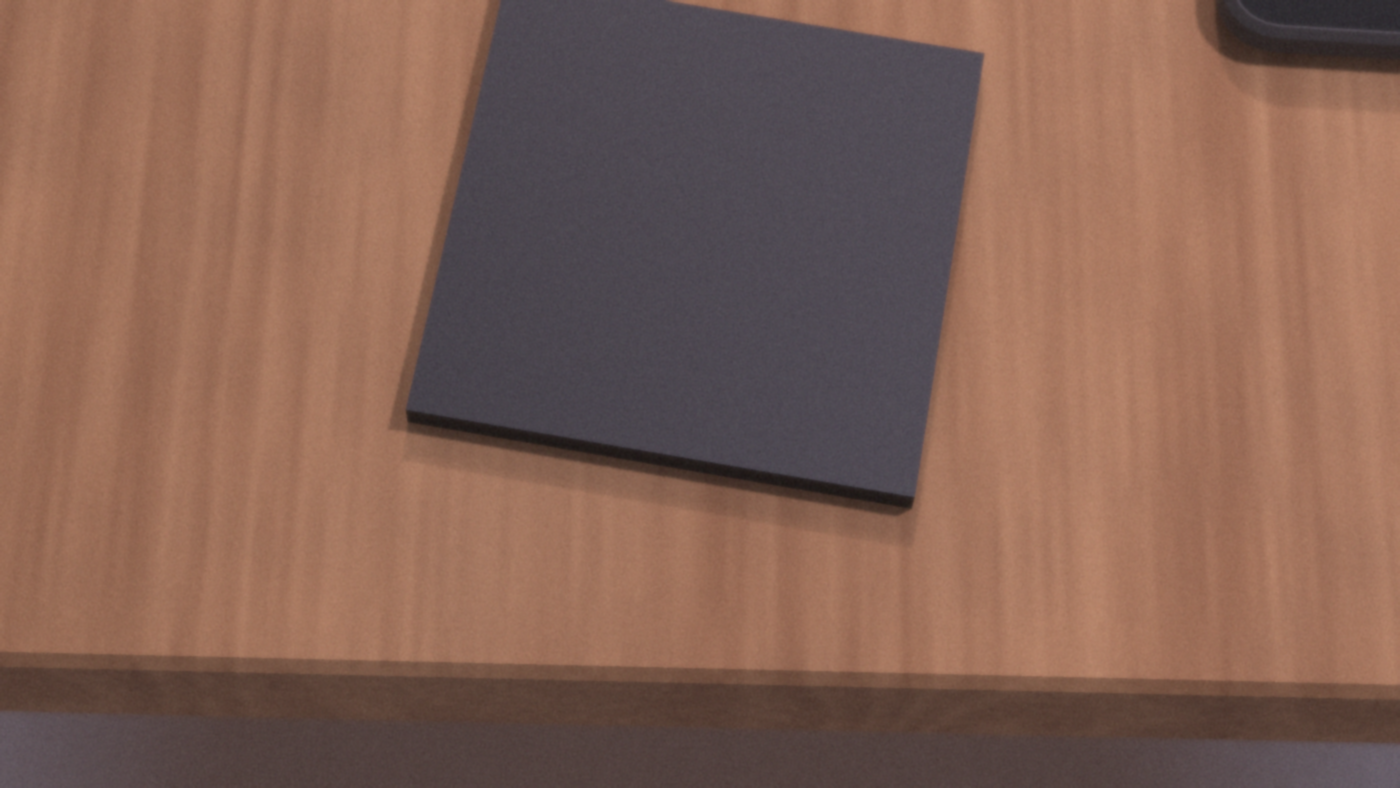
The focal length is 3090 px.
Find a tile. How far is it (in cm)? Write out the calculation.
Location: (703, 244)
Endpoints: (455, 196), (948, 281)
Size in the image = sqrt((948 - 455)^2 + (281 - 196)^2) = 500 px
Real size ≈ 8.8 cm
Depth = focal length * real size / size in the image = 3090 * 8.8 / 500 = 54.4 cm
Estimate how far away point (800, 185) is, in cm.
54.7
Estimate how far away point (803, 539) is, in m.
0.526
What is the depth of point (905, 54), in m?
0.559
